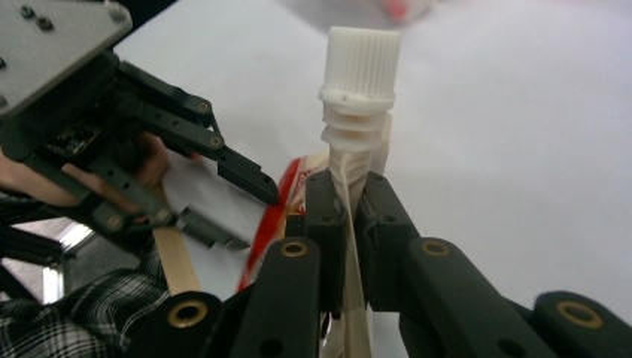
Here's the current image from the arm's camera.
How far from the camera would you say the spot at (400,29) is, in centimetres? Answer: 24.2
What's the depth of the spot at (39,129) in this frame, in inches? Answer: 6.2
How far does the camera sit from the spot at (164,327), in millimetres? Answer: 53
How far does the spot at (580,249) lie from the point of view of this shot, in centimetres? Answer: 13.9
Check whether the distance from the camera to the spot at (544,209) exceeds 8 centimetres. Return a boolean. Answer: True
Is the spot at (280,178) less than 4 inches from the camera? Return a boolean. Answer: False
